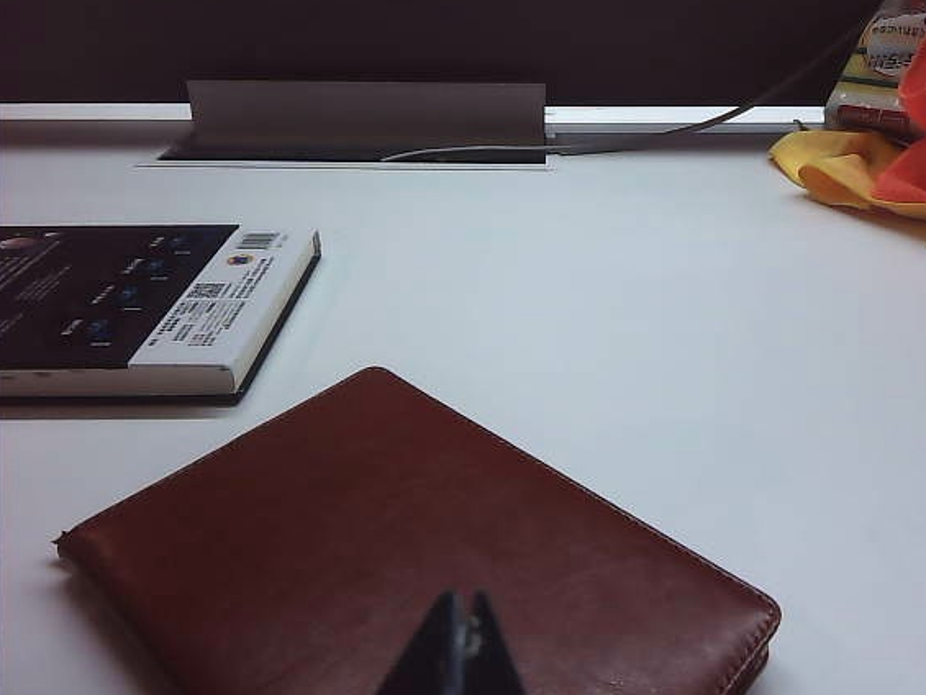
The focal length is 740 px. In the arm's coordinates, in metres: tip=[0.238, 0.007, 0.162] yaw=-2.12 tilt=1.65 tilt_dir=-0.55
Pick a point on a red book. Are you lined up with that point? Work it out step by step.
Red book: pixel (402, 536)
Spot straight below the gripper: below the picture
Error right in the picture ≈ -0.048 m
Error up in the picture ≈ 0.137 m
Picture right, in the arm's axes = (cos(yaw), sin(yaw)) = (cos(-2.12), sin(-2.12)) = (-0.522, -0.853)
Picture up, in the arm's axes = (-sin(yaw), cos(yaw)) = (0.853, -0.522)
Move = error right * picture right + error up * picture up = -0.048 * (-0.522, -0.853) + 0.137 * (0.853, -0.522) = (0.142, -0.031) m
Target = tip + move = (0.238, 0.007) + (0.142, -0.031) = (0.380, -0.024) m
Distance to move = sqrt(0.142^2 + (-0.031)^2) = 0.145 m
Lined up (within 0.02 m)? 0.145 >= 0.02, so no
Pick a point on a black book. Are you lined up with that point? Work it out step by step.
Black book: pixel (133, 297)
Spot straight below the gripper: below the picture
Error right in the picture ≈ -0.234 m
Error up in the picture ≈ 0.315 m
Picture right, in the arm's axes = (cos(yaw), sin(yaw)) = (cos(-2.12), sin(-2.12)) = (-0.522, -0.853)
Picture up, in the arm's axes = (-sin(yaw), cos(yaw)) = (0.853, -0.522)
Move = error right * picture right + error up * picture up = -0.234 * (-0.522, -0.853) + 0.315 * (0.853, -0.522) = (0.391, 0.035) m
Target = tip + move = (0.238, 0.007) + (0.391, 0.035) = (0.629, 0.042) m
Distance to move = sqrt(0.391^2 + 0.035^2) = 0.393 m
Lined up (within 0.02 m)? 0.393 >= 0.02, so no
